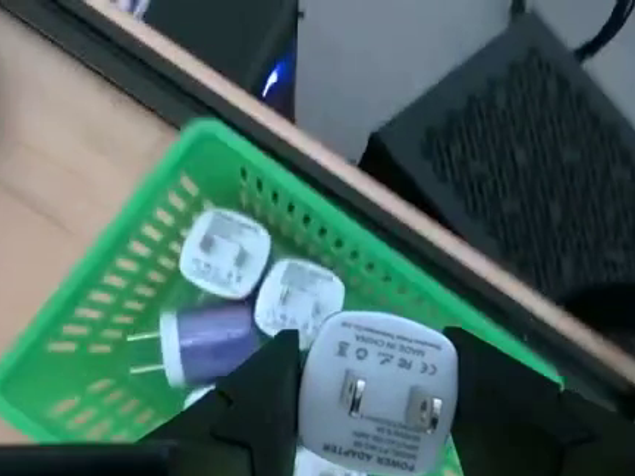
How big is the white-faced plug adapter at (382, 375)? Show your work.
Physical size ~ 2.8 cm
Edge pixels: (359, 471), (397, 316)
Size in pixels = sqrt((397 - 359)**2 + (471 - 316)**2) = 160 px
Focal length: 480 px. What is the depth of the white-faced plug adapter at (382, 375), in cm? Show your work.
Distance = focal length * physical size / size in pixels = 480 * 2.8 / 160 = 8.4 cm
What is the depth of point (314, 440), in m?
0.082
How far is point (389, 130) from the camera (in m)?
0.524
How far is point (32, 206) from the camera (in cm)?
20.7
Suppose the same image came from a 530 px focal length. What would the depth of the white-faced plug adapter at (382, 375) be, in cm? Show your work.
Distance = focal length * physical size / size in pixels = 530 * 2.8 / 160 = 9.3 cm
